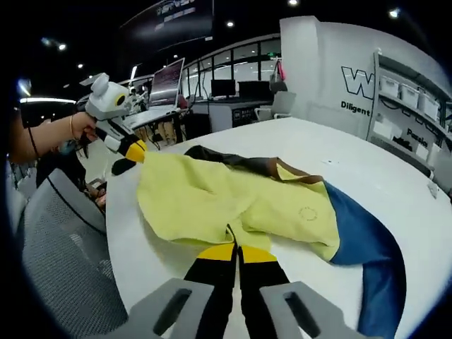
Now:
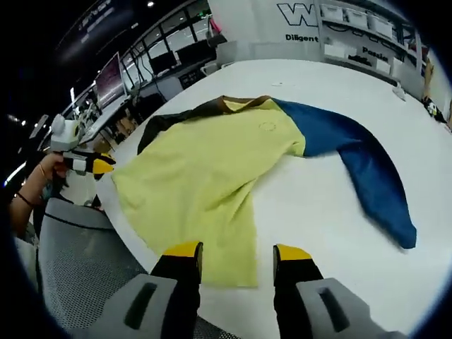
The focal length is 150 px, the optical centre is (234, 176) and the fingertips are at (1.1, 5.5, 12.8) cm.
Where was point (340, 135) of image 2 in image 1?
[372, 246]
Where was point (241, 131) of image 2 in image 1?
[280, 210]
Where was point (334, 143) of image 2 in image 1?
[363, 257]
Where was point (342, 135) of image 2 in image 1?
[373, 248]
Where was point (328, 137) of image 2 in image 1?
[360, 247]
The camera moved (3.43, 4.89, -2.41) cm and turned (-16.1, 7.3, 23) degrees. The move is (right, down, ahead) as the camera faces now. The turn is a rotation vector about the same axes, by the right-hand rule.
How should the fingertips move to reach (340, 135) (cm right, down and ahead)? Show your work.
Match in image 1: (372, 246)
Lens distortion: too large to triangulate
Depth ≈ 21.1 cm
Right of the camera ≈ 18.9 cm
Down from the camera ≈ -7.5 cm
Offset = (right, down, depth) - fingertips = (18.9, -7.5, 21.1) - (1.1, 5.5, 12.8) = (17.8, -13.0, 8.3) cm
Between the fingers? no
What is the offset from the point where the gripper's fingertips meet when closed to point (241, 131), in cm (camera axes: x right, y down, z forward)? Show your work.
Match in image 1: (280, 210)
Lens distortion: too large to triangulate
Depth ≈ 28.2 cm
Right of the camera ≈ 1.3 cm
Down from the camera ≈ -8.8 cm
Offset = (right, down, depth) - fingertips = (1.3, -8.8, 28.2) - (1.1, 5.5, 12.8) = (0.2, -14.3, 15.4) cm
Between the fingers? no
